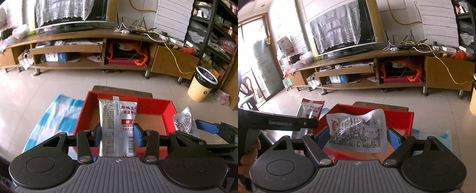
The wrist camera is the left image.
the long wooden TV stand located at (92, 49) range from camera ... 71.9 cm
the yellow waste bin located at (202, 84) z distance from camera ... 74.7 cm
viewer distance to point (27, 90) ... 75.3 cm
Euclidean the yellow waste bin located at (202, 84)–the red box located at (150, 104) ... 73.3 cm
the red box located at (150, 104) distance to camera ... 36.4 cm
